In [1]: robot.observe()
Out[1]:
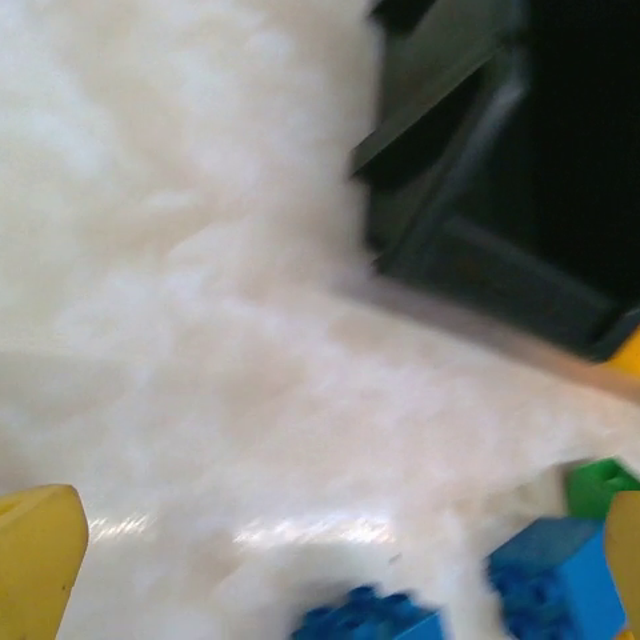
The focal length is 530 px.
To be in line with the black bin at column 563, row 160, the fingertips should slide 4 in right.
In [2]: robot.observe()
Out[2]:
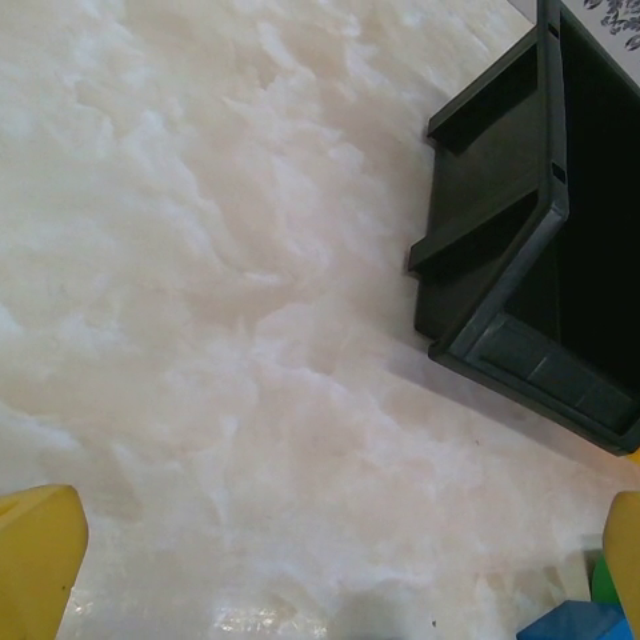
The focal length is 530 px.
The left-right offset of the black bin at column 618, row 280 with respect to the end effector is 6 in right.
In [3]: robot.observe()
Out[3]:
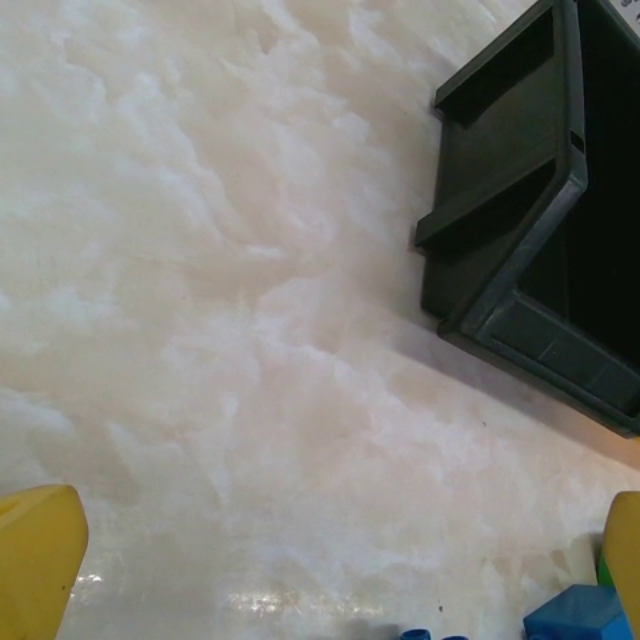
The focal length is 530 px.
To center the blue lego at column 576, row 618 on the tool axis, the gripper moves 3 in right and 4 in down.
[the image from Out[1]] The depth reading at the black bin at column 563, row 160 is 10 in.
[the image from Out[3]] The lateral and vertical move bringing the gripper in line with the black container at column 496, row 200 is 2 in right and 1 in up.
